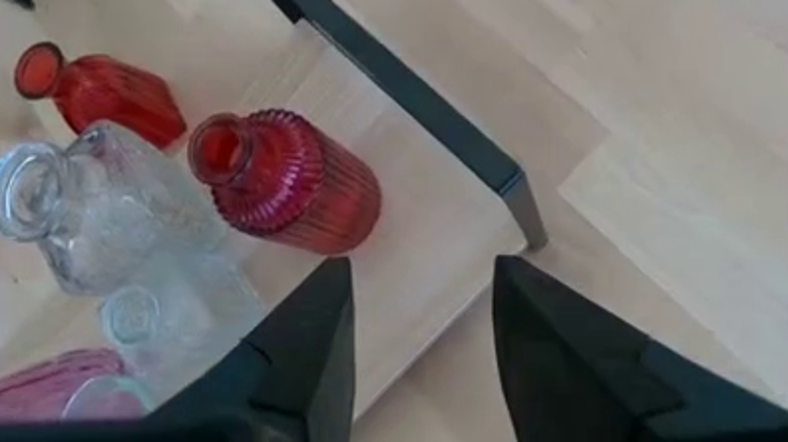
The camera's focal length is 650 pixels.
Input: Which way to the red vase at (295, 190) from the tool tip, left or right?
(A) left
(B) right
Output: (A)
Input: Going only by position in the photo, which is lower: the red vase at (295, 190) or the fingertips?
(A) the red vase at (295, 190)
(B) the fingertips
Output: (B)
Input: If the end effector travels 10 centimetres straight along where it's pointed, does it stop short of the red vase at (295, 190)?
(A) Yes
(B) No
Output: (A)
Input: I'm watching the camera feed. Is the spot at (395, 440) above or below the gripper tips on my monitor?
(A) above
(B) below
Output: (B)
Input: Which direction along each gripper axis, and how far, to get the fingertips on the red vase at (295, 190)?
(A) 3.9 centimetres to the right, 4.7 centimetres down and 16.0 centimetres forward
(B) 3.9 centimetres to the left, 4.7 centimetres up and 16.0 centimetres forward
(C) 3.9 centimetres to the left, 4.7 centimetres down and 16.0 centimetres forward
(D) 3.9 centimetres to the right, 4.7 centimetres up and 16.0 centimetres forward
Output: (C)
